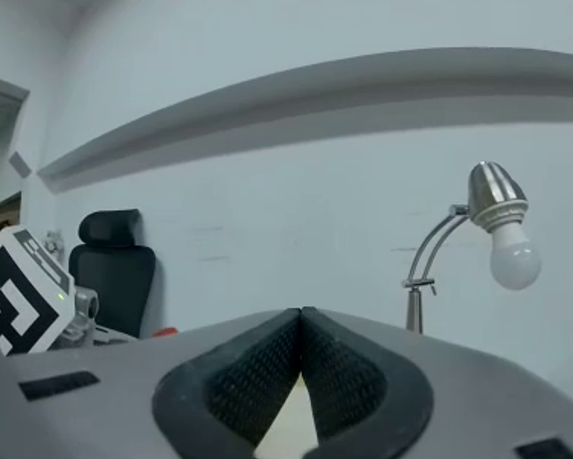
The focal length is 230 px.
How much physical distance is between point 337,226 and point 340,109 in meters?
0.382

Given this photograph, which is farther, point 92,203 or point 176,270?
point 92,203

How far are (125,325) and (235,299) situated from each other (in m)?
0.506

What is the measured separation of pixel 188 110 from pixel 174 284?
2.249 ft

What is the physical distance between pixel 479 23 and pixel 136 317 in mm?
1542

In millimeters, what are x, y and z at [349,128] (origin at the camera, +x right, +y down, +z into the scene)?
(199, -314, 661)

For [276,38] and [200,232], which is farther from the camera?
[200,232]

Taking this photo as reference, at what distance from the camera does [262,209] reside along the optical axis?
760 millimetres

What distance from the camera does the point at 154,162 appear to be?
946 mm

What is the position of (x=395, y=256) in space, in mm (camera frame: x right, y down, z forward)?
(310, 84, 624)

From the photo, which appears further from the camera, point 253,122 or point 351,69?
point 253,122

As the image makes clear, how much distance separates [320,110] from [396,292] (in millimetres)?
617

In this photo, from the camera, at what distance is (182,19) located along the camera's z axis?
28.10 inches

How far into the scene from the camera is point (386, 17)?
45.4 centimetres

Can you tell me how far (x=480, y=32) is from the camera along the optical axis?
366 millimetres

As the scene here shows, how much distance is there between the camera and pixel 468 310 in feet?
1.805

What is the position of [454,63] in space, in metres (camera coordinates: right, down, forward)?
(0.486, -0.465, 0.460)

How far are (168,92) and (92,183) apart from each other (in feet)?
2.923

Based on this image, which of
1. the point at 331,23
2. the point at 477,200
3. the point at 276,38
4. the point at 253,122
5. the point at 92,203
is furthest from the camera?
the point at 92,203

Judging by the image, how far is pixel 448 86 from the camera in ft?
1.799

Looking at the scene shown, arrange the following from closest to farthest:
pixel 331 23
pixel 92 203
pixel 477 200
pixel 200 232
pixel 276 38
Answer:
1. pixel 477 200
2. pixel 331 23
3. pixel 276 38
4. pixel 200 232
5. pixel 92 203

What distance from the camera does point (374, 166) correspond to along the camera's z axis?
25.21 inches

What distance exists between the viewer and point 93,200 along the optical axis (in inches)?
44.92
